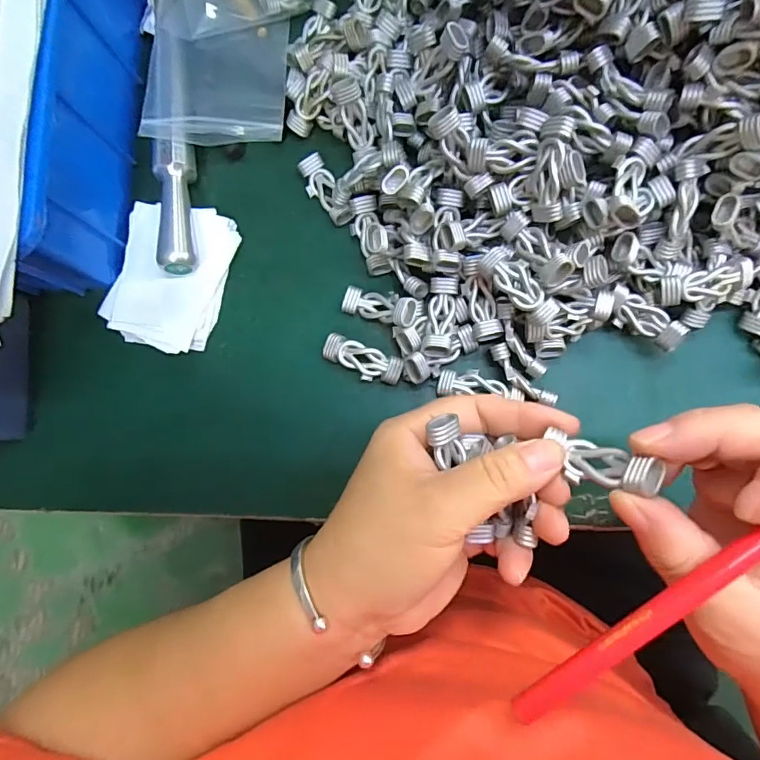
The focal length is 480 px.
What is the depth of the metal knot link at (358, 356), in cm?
27.0
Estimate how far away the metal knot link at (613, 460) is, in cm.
17.9
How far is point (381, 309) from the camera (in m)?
0.261
